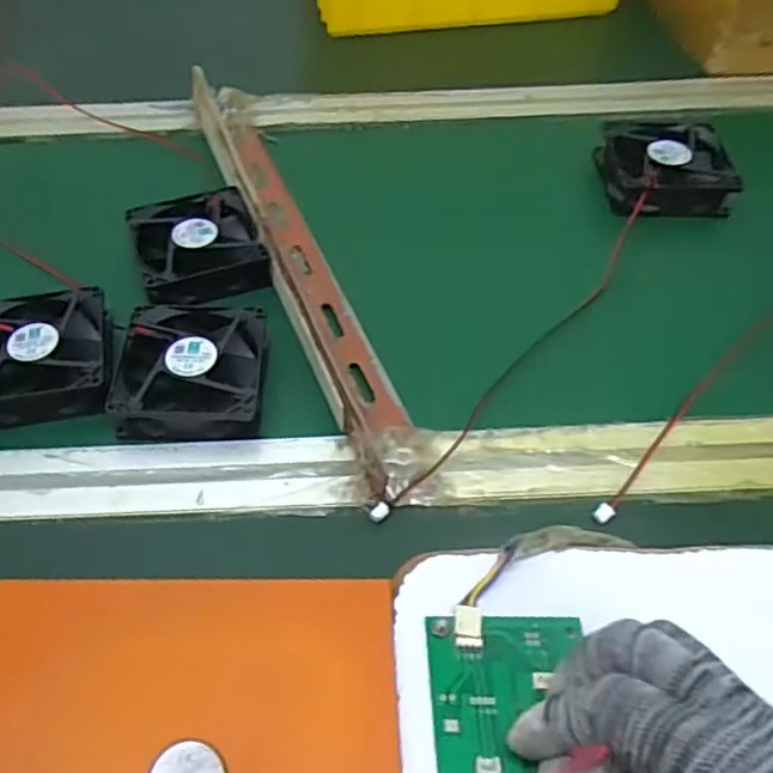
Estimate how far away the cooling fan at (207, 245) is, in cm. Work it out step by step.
Edge pixels: (136, 261), (257, 231)
Actual size ≈ 8.3 cm
Apparent size = sqrt((257 - 136)^2 + (261 - 231)^2) = 125 px
Focal length ≈ 720 px
Depth = focal length * actual size / apparent size = 720 * 8.3 / 125 = 47.8 cm
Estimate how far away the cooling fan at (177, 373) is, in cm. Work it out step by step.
Edge pixels: (113, 375), (266, 375)
Actual size ≈ 8.7 cm
Apparent size = 266 - 113 = 153 px
Depth = focal length * actual size / apparent size = 720 * 8.7 / 153 = 40.9 cm
